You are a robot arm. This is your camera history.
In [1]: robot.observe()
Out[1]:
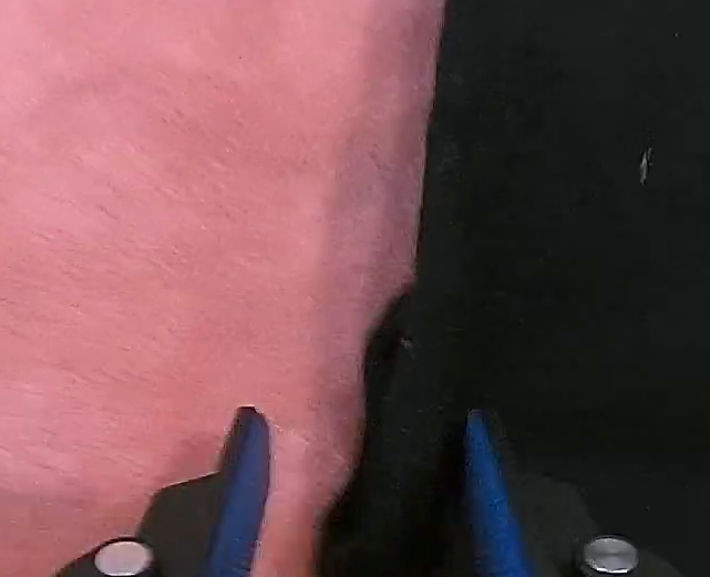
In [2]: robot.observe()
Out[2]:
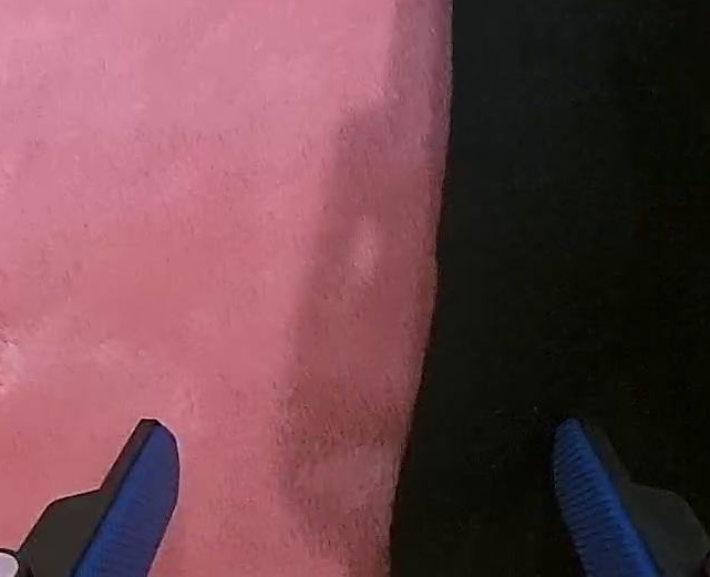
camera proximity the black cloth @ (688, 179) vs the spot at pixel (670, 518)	the spot at pixel (670, 518)
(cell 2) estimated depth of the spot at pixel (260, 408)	14cm
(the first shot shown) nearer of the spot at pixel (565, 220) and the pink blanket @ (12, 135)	the spot at pixel (565, 220)
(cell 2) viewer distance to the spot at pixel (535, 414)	13cm
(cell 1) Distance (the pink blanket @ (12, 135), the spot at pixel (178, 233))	6cm
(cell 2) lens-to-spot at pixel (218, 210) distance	15cm
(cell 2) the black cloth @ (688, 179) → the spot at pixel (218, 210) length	10cm
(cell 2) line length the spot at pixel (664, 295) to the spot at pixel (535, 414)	4cm
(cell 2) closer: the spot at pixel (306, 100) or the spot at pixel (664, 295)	the spot at pixel (664, 295)
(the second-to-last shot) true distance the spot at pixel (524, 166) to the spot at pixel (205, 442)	9cm
